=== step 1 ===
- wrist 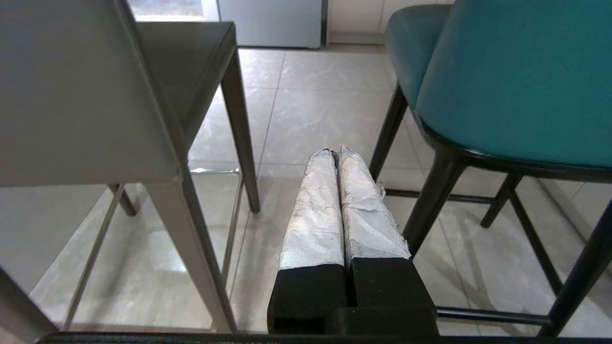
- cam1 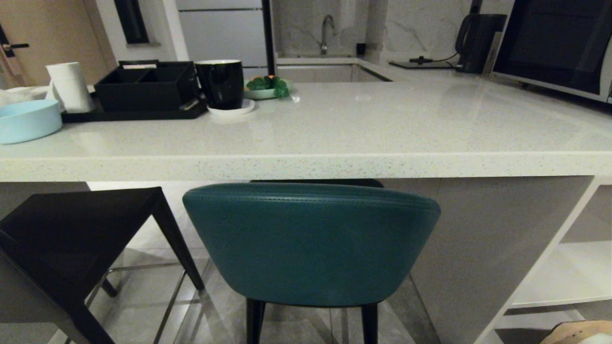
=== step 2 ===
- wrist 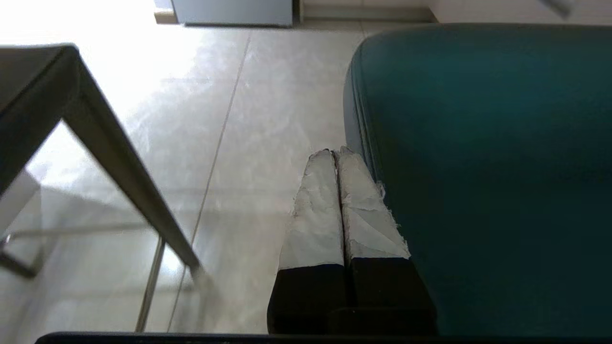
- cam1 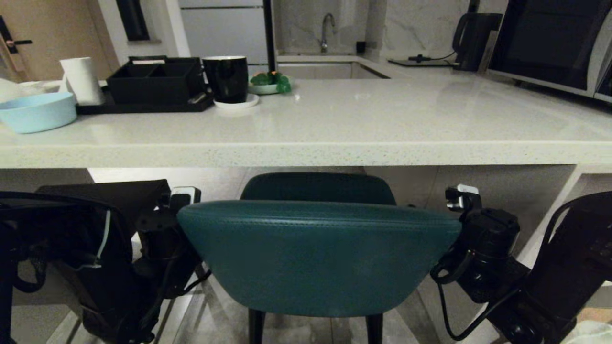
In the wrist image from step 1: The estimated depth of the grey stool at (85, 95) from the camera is 9.9 in.
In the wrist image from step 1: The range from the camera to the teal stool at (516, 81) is 11.2 in.
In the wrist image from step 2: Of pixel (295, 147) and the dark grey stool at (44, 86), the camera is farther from pixel (295, 147).
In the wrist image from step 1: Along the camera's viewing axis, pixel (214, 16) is 75.5 in out.
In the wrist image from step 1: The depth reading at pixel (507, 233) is 38.0 in.
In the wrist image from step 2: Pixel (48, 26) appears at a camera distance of 66.5 in.
